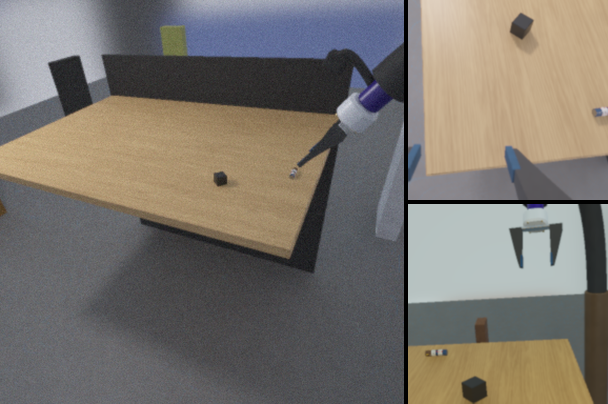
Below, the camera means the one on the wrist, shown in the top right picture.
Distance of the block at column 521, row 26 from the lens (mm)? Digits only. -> 405
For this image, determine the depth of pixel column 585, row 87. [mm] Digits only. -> 410
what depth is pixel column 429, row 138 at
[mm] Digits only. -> 336
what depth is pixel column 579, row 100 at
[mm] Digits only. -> 399
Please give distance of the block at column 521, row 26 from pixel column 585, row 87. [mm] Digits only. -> 161
